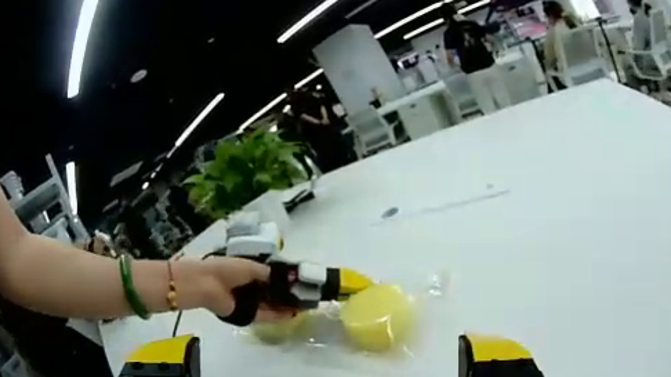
[request] Which is farther out, the potted plant at (250, 165) or the rounded yellow silicone block at (378, 314)? Use a full sentence.
[reply] Comparing how far the potted plant at (250, 165) and the rounded yellow silicone block at (378, 314) are from the camera, the farther is the potted plant.
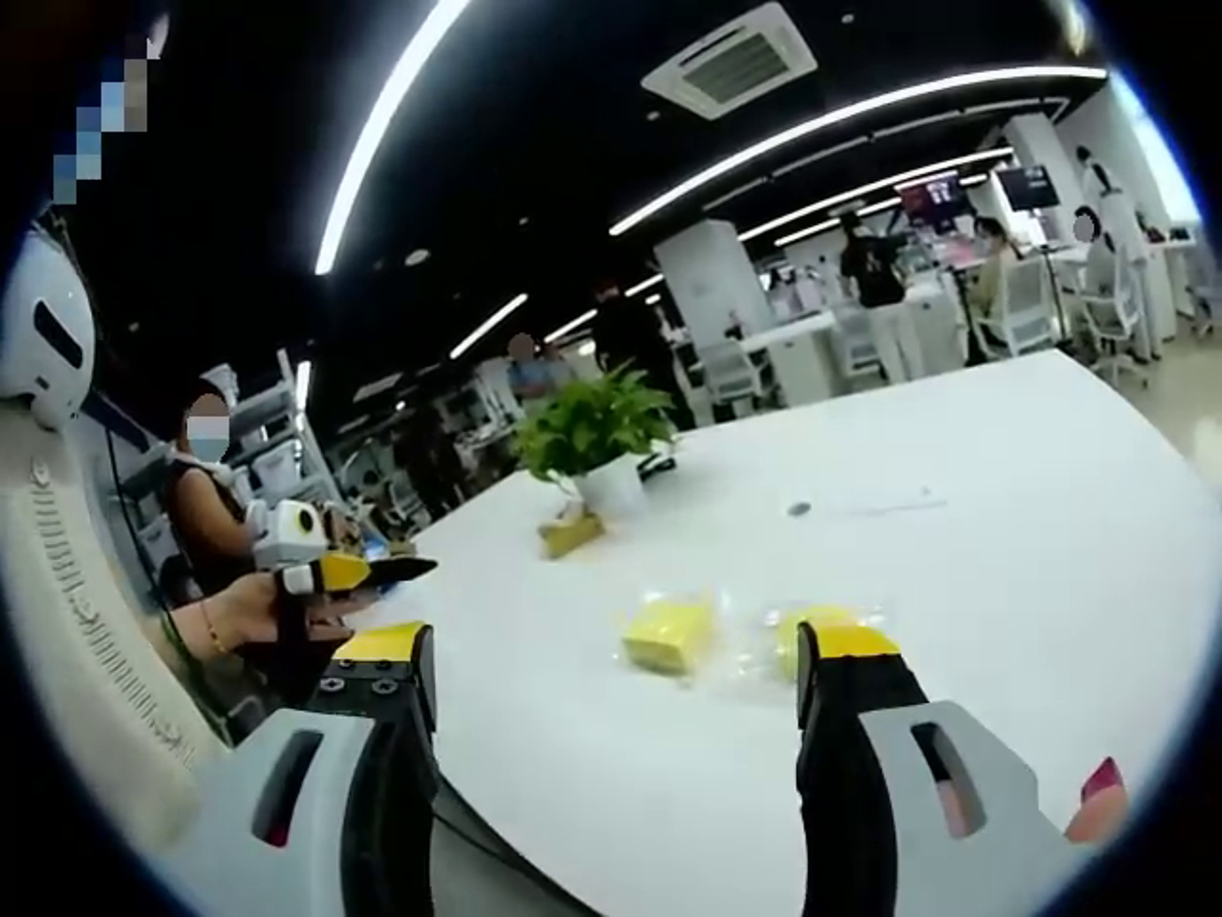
[request] Which is farther out, the small yellow box at (669, 639) or the plant at (608, 419)? Use a full sentence.
[reply] Comparing how far the small yellow box at (669, 639) and the plant at (608, 419) are from the camera, the farther is the plant.
